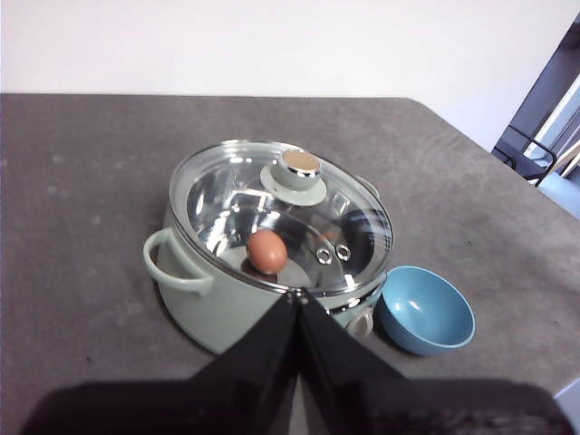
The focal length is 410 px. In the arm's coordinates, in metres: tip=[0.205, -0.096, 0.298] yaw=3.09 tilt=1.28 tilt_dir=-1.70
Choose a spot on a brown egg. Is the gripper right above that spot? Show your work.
Brown egg: pixel (265, 251)
Spot straight below the gripper: below the image
Offset right in the image ~ 0.021 m
Offset up in the image ~ 0.259 m
Image right, in the arm's axes = (cos(yaw), sin(yaw)) = (cos(3.09), sin(3.09)) = (-0.999, 0.052)
Image up, in the arm's axes = (-sin(yaw), cos(yaw)) = (-0.052, -0.999)
Move = offset right * image right + offset up * image up = 0.021 * (-0.999, 0.052) + 0.259 * (-0.052, -0.999) = (-0.034, -0.258) m
New position = tip + move = (0.205, -0.096) + (-0.034, -0.258) = (0.171, -0.354) m
Distance to move = sqrt((-0.034)**2 + (-0.258)**2) = 0.260 m
Lined up (within 0.02 m)? 0.260 >= 0.02, so no
